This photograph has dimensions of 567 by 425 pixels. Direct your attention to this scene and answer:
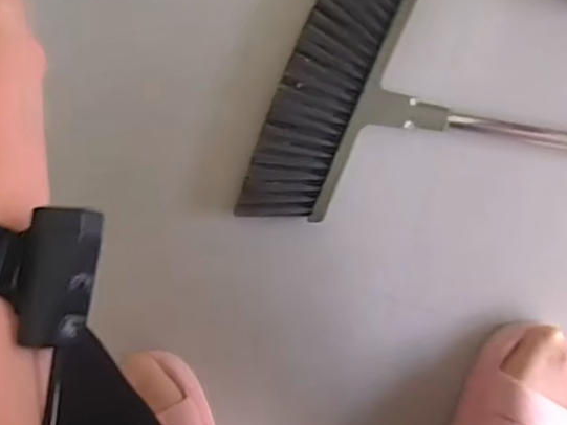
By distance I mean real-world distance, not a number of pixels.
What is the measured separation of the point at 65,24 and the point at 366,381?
48.0cm

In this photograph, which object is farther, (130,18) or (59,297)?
(130,18)

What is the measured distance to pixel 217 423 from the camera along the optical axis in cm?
69.3

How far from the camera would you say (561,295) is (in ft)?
2.258

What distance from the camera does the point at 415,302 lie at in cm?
68.2

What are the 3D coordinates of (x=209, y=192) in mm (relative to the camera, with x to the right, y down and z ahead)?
(-80, -22, 668)

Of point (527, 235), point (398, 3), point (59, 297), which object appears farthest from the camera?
point (527, 235)

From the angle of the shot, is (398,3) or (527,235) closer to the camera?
(398,3)

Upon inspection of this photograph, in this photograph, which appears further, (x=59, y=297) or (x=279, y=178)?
(x=279, y=178)

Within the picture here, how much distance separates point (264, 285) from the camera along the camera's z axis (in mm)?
669

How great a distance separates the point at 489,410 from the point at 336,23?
1.320ft

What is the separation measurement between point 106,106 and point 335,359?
35.3cm

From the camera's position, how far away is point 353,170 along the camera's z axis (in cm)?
64.3

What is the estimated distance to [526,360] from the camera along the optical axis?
0.669 meters

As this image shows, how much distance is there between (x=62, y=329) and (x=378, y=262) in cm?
42.3

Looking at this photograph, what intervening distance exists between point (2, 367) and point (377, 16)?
476 millimetres

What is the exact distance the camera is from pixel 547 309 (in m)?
0.692

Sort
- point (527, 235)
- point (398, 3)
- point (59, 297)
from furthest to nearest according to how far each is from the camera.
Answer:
point (527, 235)
point (398, 3)
point (59, 297)

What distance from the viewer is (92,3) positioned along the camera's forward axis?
2.044ft

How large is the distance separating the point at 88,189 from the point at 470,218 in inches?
15.18

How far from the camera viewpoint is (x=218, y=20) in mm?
657

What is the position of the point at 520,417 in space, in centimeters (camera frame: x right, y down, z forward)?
(21.3, 18.8, 64.9)

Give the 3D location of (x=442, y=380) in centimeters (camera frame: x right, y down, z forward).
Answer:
(15.8, 17.2, 70.5)
